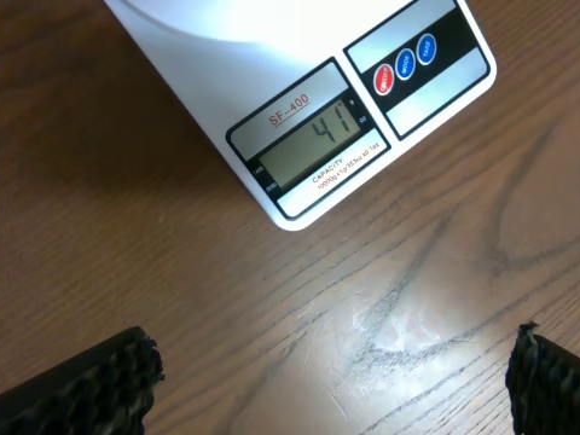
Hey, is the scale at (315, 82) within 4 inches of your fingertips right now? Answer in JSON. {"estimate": false}
